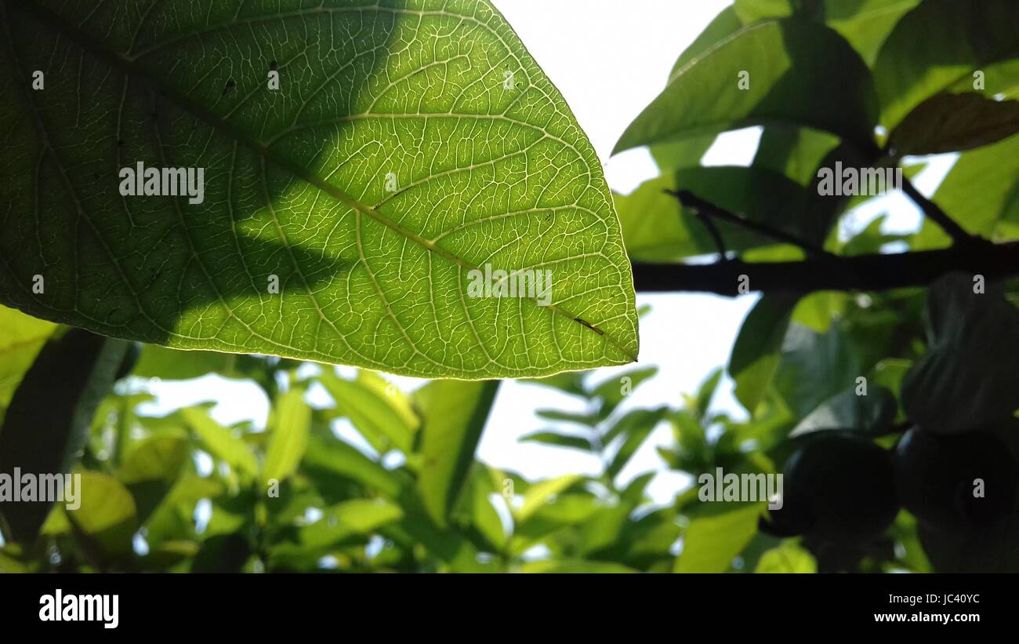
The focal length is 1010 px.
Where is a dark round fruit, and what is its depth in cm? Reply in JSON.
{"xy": [838, 490], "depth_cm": 39.5}
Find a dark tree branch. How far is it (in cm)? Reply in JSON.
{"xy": [743, 222], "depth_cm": 36.7}
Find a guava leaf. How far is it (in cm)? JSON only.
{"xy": [764, 87], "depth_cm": 40.5}
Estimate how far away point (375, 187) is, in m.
0.265
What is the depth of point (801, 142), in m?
0.437
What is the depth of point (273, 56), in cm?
26.1
